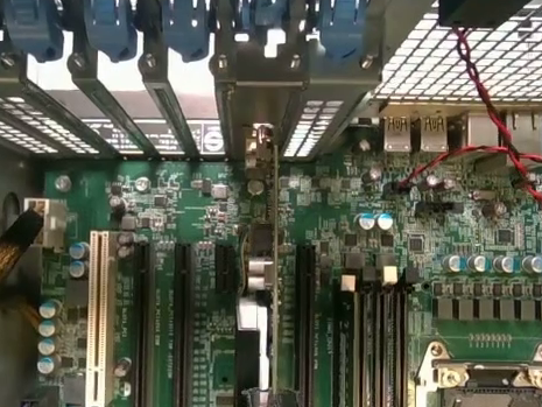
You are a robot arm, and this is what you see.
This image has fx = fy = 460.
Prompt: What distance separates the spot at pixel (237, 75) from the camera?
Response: 132mm

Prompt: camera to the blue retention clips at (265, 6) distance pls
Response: 122mm

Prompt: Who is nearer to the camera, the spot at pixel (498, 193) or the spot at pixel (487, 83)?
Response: the spot at pixel (487, 83)

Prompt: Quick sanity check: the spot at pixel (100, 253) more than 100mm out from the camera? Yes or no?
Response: yes

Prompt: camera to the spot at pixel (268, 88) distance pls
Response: 137mm

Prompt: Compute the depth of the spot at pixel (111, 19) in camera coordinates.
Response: 116mm

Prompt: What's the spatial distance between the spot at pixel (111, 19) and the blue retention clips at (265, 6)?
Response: 40mm

